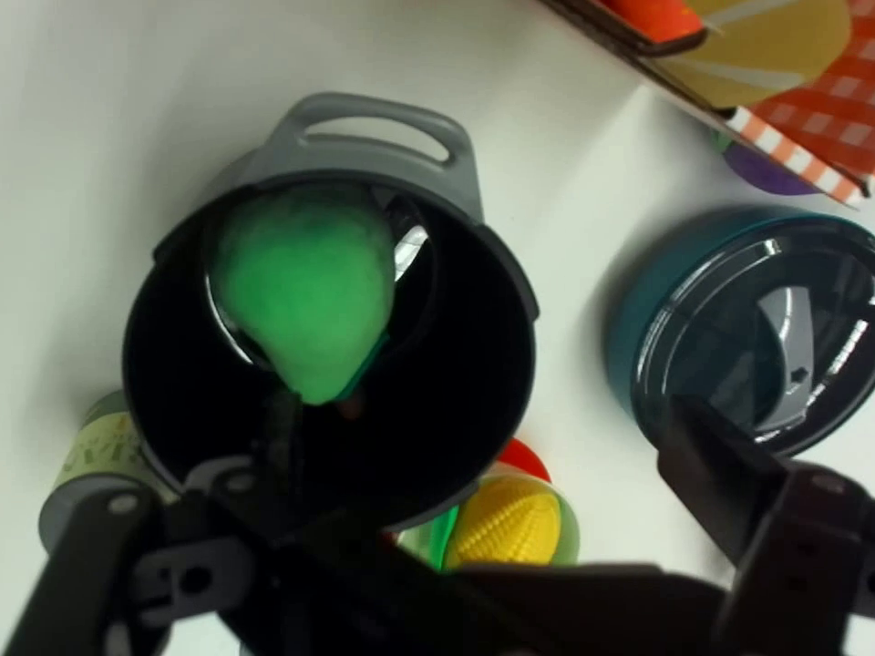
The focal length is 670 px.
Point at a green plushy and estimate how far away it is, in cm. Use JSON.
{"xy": [303, 261], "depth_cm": 18.4}
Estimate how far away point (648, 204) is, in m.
0.263
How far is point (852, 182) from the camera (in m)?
0.164
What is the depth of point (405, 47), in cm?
22.9
